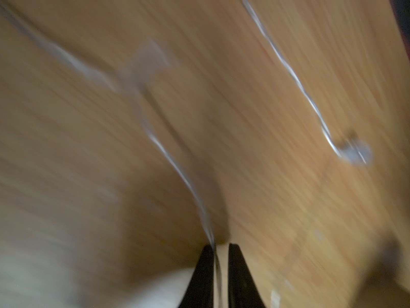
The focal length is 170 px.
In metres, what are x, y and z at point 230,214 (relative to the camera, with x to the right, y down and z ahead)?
(0.016, 0.034, 0.102)

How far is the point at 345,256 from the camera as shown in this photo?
0.483 ft

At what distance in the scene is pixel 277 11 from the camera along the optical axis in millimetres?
103

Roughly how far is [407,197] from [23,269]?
332 mm

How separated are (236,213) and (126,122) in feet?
0.248

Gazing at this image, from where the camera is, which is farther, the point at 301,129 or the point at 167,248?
the point at 301,129

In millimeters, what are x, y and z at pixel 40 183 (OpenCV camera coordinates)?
(-63, 10, 71)

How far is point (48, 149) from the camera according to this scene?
0.234ft

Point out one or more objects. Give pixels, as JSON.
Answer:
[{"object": "star strand", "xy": [180, 170]}]

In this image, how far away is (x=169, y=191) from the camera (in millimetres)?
88

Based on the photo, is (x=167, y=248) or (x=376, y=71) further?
(x=376, y=71)

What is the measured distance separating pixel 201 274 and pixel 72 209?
0.059 metres

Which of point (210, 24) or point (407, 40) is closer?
point (210, 24)

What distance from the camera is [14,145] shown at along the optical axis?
0.068 meters

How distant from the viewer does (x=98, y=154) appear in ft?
0.253

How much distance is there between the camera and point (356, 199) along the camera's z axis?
5.78 inches

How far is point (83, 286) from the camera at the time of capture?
0.258 ft

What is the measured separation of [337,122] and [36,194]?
18.4 cm
